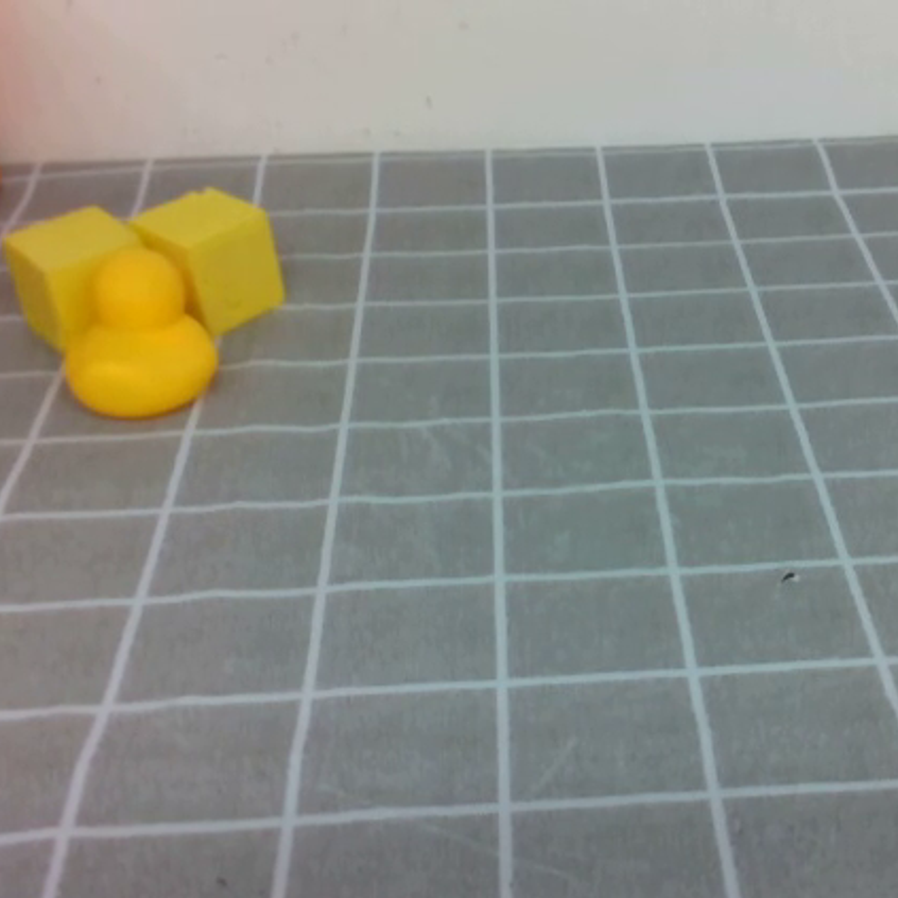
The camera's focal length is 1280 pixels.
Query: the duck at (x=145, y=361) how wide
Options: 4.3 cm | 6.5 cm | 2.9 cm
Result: 4.3 cm
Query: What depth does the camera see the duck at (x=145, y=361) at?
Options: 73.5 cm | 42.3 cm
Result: 42.3 cm
